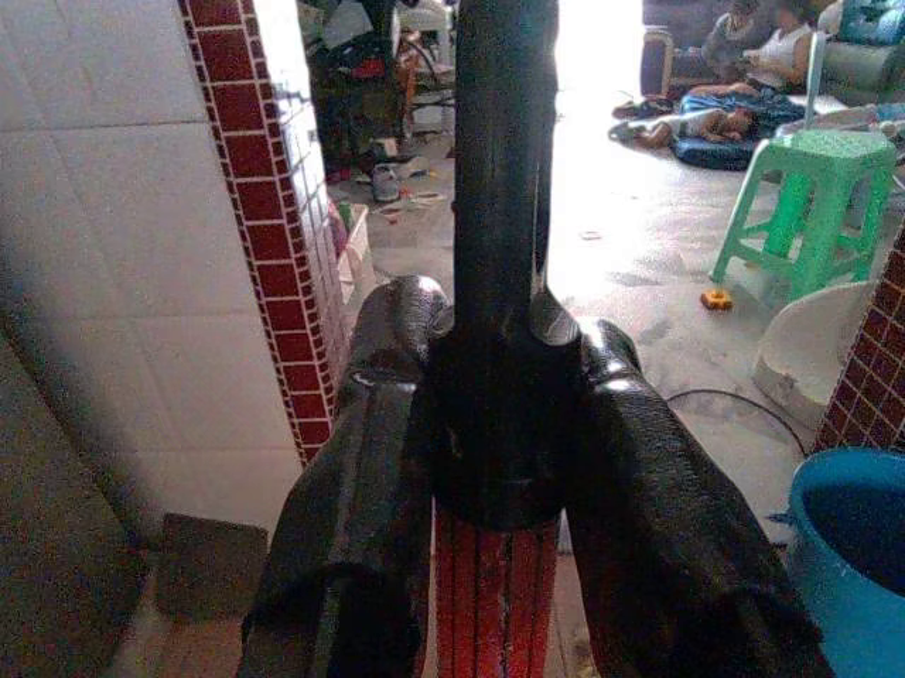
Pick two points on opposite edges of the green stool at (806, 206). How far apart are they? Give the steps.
Real span ~ 39.5 cm
Edge pixels: (789, 278), (825, 132)
Span in pixels = sqrt((825 - 789)**2 + (278 - 132)**2) = 150 px
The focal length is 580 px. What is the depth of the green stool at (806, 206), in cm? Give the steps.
Depth = focal length * real span / span in pixels = 580 * 39.5 / 150 = 152.7 cm
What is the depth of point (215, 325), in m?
0.75
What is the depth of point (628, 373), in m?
0.08
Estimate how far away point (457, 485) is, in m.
0.08
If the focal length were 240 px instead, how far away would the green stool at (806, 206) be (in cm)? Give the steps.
Depth = focal length * real span / span in pixels = 240 * 39.5 / 150 = 63.2 cm
